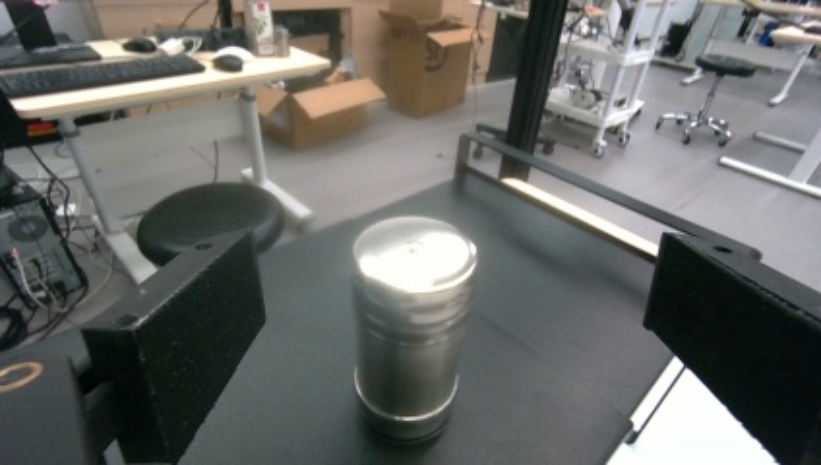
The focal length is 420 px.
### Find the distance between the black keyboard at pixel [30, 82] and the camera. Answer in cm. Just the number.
95.3

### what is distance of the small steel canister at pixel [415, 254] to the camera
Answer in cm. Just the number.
12.9

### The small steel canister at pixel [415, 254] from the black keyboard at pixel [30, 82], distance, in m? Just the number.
1.249

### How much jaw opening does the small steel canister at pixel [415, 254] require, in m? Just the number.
0.035

